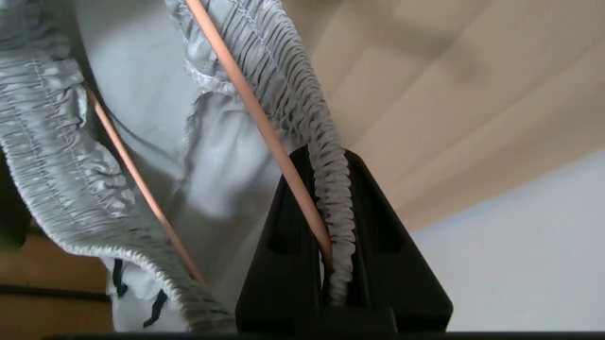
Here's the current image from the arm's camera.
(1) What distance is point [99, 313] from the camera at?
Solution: It's about 86.0 cm away.
